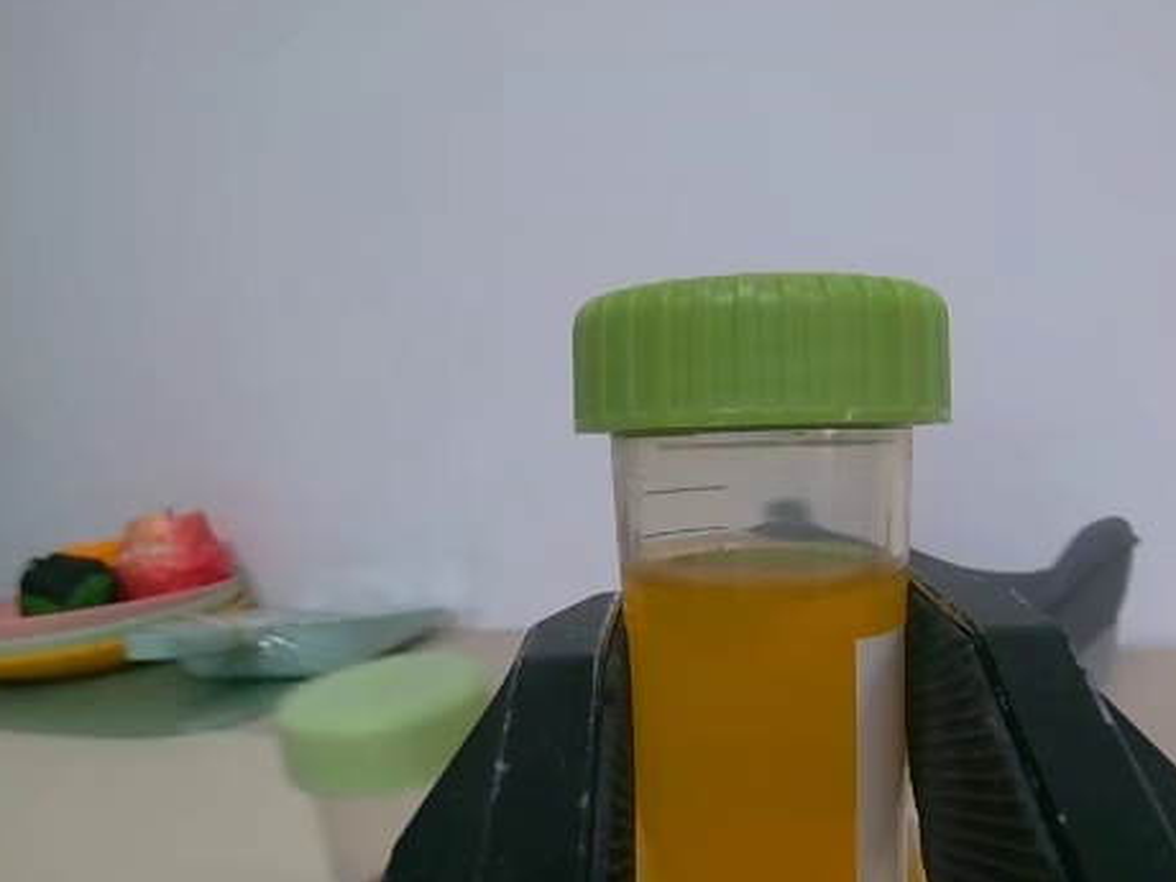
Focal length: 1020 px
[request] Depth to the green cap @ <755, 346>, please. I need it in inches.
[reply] 3.1
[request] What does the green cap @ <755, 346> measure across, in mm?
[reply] 12
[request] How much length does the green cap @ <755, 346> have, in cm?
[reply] 3.2
